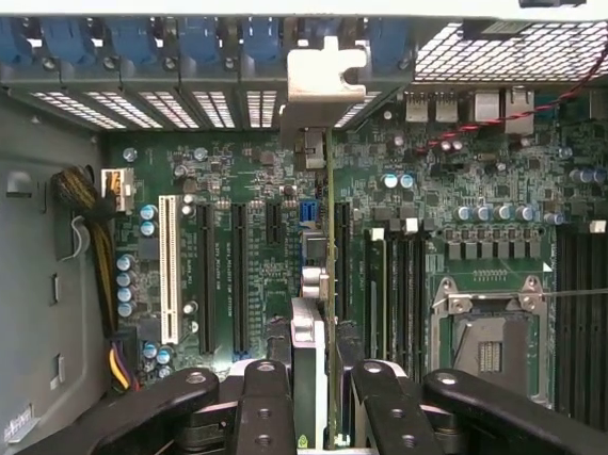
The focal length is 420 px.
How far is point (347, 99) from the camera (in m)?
0.12
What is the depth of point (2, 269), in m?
0.15
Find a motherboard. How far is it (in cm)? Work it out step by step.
Position in the image: (449, 226)
Edges: (118, 255), (556, 252)
Apparent size = √((556 - 118)² + (255 - 252)²) = 438 px
True size ≈ 27.3 cm
Depth = focal length × true size / apparent size = 420 × 27.3 / 438 = 26.2 cm
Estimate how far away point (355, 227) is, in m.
0.26
